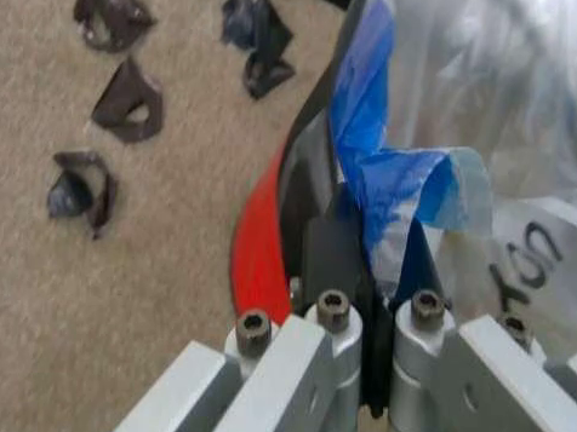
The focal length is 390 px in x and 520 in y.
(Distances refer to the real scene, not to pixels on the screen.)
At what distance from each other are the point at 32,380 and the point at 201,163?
0.205m

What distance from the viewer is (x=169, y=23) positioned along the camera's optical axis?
44.1cm

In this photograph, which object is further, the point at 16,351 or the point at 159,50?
the point at 159,50

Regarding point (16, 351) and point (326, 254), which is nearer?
point (326, 254)

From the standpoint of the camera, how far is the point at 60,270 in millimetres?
363

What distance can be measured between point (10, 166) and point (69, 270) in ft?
0.279

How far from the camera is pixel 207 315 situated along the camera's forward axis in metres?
0.402

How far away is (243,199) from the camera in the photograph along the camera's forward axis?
0.441 metres

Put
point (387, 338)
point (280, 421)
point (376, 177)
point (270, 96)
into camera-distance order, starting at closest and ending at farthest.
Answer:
point (280, 421) → point (387, 338) → point (376, 177) → point (270, 96)

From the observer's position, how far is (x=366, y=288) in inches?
3.93

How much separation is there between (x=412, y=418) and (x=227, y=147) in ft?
1.237

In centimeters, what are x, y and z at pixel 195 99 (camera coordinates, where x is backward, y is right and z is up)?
(-43.9, -10.0, 9.6)

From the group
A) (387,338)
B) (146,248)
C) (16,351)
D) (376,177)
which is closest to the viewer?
(387,338)

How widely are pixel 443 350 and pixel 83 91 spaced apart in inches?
16.05

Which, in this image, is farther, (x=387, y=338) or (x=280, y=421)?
(x=387, y=338)

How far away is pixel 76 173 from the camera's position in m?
0.379

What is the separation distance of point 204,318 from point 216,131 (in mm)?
153

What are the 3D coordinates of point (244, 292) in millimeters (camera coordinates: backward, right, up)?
(-374, -40, -54)

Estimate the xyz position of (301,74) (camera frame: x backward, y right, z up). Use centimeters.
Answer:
(-50.0, 1.8, 13.6)

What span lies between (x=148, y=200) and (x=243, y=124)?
0.123m

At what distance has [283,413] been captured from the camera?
0.213ft

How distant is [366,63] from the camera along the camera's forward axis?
13.8 centimetres

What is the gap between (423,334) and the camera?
0.282ft
